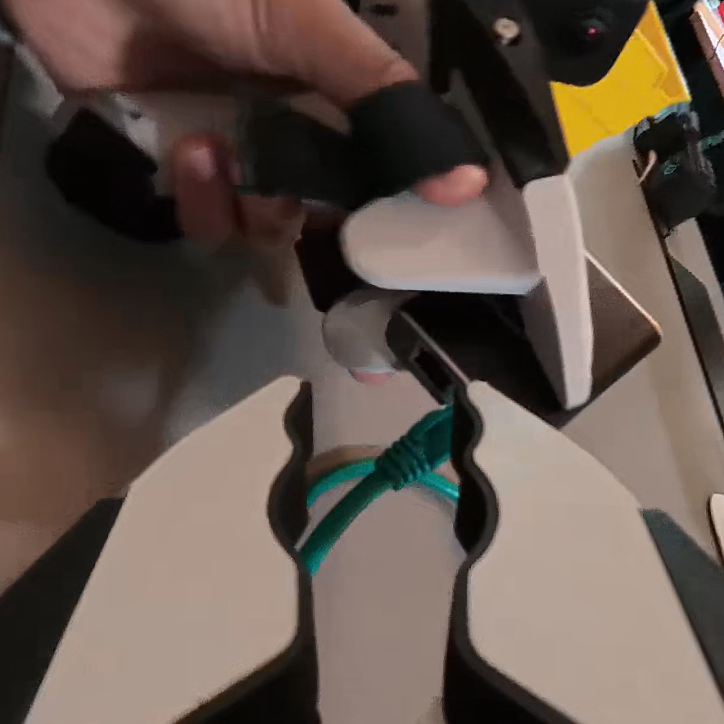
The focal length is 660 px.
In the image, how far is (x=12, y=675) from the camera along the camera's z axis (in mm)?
68

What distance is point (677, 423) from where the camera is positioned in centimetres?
50.2

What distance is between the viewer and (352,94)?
0.16 meters

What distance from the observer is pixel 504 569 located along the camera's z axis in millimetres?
81

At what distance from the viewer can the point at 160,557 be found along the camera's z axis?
3.29 inches

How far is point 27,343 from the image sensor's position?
0.18m

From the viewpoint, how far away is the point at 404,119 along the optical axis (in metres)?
0.16

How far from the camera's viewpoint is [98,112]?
181 mm

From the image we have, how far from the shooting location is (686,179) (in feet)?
2.23
